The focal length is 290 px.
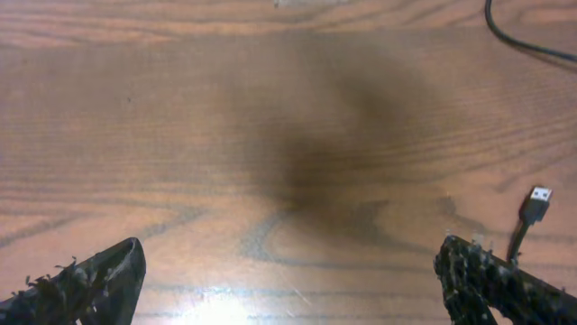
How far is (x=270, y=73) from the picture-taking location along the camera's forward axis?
0.961 ft

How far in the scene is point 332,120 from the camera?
278 millimetres

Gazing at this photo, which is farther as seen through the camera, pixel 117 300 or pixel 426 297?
pixel 426 297

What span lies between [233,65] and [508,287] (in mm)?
282

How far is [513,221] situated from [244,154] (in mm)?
242

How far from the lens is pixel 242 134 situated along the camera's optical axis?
0.900 feet

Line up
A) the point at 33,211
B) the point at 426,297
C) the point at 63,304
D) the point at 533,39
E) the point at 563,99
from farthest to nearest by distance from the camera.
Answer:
the point at 533,39 > the point at 563,99 > the point at 33,211 > the point at 426,297 > the point at 63,304

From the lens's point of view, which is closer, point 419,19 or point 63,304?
point 63,304

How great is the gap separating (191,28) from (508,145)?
0.336 meters

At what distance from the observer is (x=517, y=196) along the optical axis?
0.256 m

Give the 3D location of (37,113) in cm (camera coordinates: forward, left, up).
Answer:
(28.2, 24.2, 4.6)

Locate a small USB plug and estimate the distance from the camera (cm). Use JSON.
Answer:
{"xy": [538, 200], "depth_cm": 24.5}

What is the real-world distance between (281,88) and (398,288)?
205 millimetres

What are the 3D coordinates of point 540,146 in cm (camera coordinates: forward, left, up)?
(26.9, -23.7, 1.3)

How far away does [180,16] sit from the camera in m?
0.314

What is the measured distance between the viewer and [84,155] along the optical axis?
269mm

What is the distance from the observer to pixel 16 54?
301 mm

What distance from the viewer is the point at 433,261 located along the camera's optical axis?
0.241 metres
